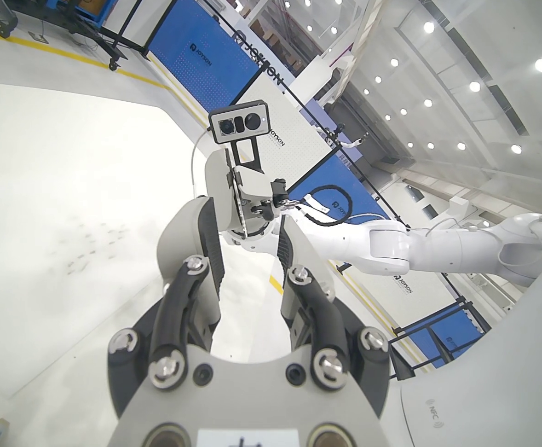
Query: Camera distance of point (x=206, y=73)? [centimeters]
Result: Its depth is about 293.6 cm.
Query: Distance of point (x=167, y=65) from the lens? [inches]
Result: Depth: 116.7 in.
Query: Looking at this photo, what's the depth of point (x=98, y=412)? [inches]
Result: That's 7.1 in.
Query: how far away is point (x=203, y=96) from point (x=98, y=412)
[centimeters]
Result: ~361.6 cm
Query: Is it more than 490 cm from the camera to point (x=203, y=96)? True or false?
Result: False
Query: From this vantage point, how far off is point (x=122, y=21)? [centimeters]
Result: 238.6 cm.
